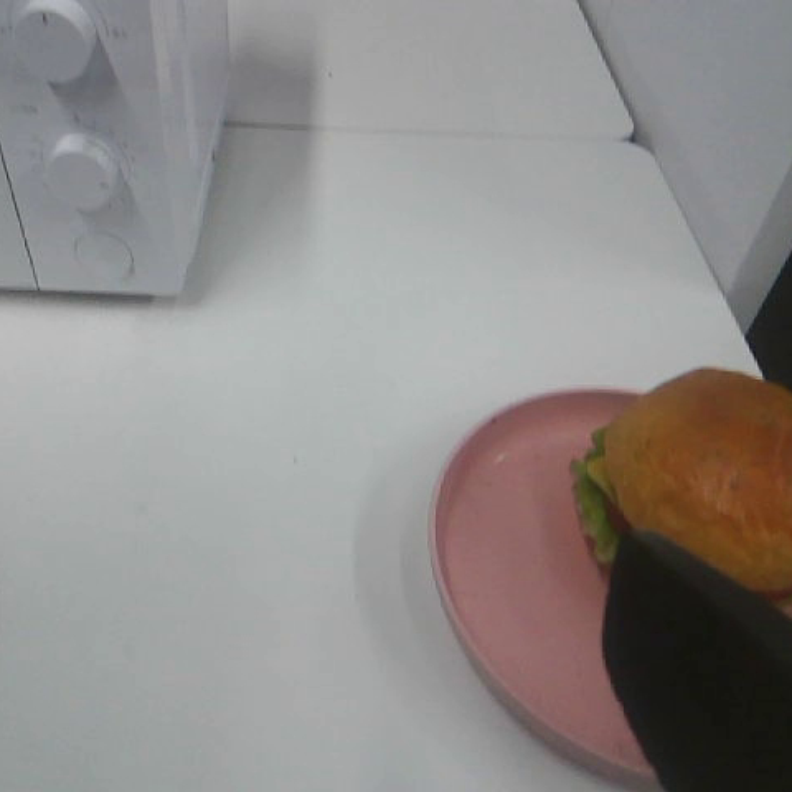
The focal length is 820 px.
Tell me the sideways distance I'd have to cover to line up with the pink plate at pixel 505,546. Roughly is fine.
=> It's 10 cm right.
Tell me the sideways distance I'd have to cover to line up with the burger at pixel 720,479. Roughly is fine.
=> It's 16 cm right.
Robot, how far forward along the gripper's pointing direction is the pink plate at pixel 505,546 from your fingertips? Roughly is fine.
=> Roughly 24 cm ahead of the tips.
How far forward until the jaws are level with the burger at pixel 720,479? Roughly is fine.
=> 17 cm ahead.
